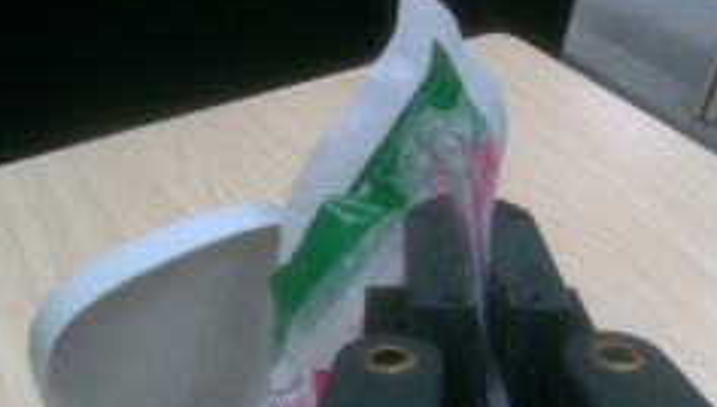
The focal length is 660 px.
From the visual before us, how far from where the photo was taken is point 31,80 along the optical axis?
794 mm

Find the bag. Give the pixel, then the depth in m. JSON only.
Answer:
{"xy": [426, 144], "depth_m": 0.120}

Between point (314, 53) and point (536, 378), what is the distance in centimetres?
96.5

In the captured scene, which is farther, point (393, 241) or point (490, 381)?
point (393, 241)

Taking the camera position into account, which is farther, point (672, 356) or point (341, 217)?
point (672, 356)

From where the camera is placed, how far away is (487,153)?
0.112m

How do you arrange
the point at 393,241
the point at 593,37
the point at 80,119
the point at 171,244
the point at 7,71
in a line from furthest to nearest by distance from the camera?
the point at 593,37 → the point at 80,119 → the point at 7,71 → the point at 171,244 → the point at 393,241

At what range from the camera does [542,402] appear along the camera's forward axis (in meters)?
0.076

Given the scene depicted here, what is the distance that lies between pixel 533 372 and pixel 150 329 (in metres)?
0.103

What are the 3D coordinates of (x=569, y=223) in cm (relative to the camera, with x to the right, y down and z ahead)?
(13.9, 1.3, 42.6)

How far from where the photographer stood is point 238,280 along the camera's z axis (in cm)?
16.4

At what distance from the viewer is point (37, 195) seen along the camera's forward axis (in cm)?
43.3

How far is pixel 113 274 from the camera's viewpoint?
141mm

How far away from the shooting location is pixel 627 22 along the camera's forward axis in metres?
2.153

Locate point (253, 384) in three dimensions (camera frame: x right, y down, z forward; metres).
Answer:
(-0.030, 0.052, 0.192)

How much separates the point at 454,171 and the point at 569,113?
0.448 meters

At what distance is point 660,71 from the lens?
1.931 meters

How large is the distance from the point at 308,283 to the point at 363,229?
21mm
